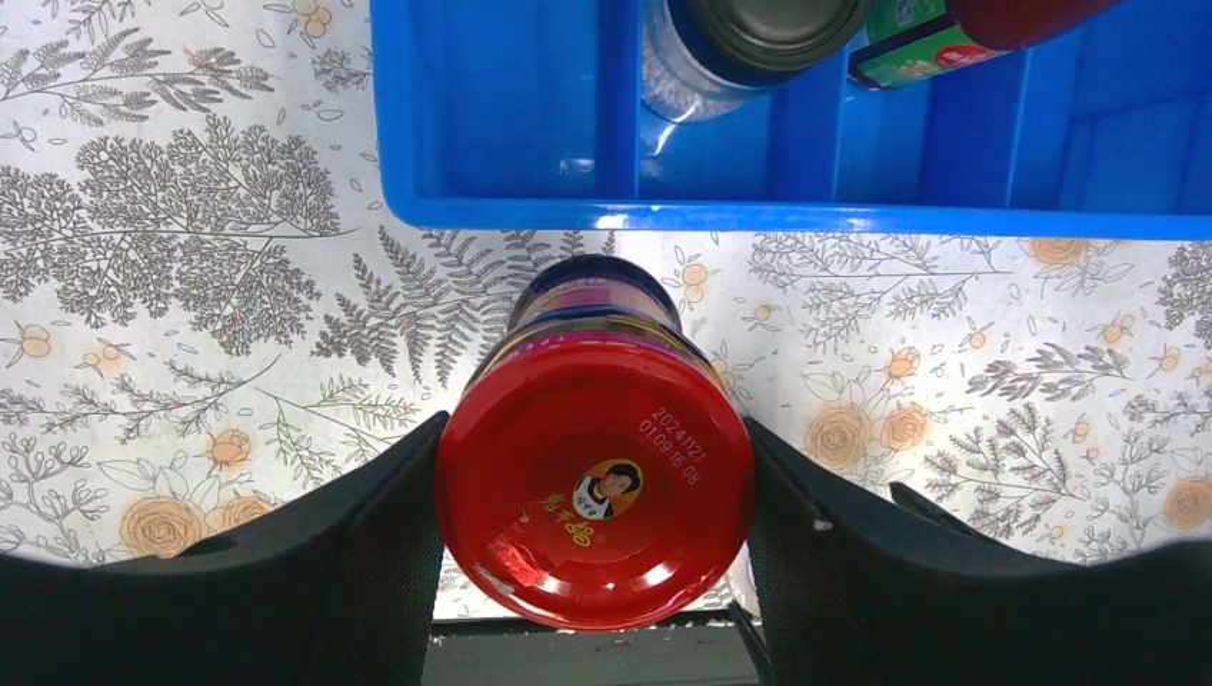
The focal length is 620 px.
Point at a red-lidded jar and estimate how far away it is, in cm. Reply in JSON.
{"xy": [595, 472], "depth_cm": 12.1}
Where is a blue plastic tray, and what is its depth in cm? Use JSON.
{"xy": [1062, 129], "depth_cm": 32.4}
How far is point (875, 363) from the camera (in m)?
0.34
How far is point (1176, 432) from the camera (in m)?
0.39
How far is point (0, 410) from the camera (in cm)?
28.1
